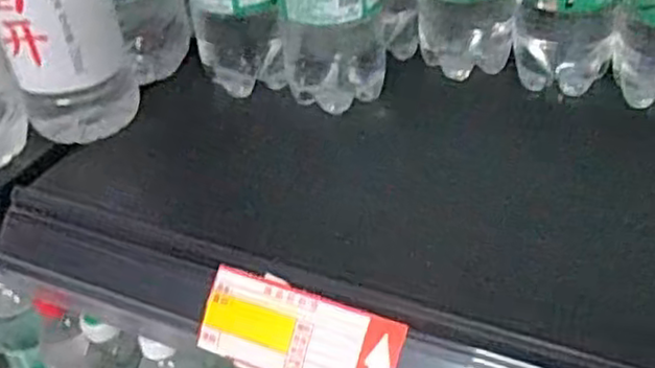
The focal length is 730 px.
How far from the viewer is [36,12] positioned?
37.7cm

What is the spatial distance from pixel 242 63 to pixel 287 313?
18.9cm

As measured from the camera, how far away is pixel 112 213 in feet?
1.491

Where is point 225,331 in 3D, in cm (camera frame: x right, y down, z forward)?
(-4.5, 6.6, 33.4)

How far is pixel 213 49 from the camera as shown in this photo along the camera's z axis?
1.485ft

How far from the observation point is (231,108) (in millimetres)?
473

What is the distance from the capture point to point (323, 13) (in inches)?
15.28

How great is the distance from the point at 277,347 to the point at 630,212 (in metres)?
0.275

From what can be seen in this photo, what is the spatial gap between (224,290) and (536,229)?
0.829 ft

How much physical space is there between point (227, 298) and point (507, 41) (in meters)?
0.236

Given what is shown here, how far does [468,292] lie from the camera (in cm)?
54.5

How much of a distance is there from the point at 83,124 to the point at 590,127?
0.314 metres

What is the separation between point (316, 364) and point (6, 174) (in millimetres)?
212

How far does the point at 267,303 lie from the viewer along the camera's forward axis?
0.328 meters

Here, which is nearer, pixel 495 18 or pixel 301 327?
pixel 301 327

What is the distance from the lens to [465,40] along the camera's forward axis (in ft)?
1.474

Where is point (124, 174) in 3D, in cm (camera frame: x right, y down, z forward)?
(-12.2, -0.6, 45.5)

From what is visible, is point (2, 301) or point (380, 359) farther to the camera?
point (2, 301)

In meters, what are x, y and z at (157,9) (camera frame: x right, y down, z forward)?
(-0.106, -0.110, 0.465)

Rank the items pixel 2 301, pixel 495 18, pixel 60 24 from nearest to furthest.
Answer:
pixel 60 24, pixel 495 18, pixel 2 301

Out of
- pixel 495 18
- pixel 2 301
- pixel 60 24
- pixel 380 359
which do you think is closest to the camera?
pixel 380 359

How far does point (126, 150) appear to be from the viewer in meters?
0.454

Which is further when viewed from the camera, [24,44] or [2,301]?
[2,301]
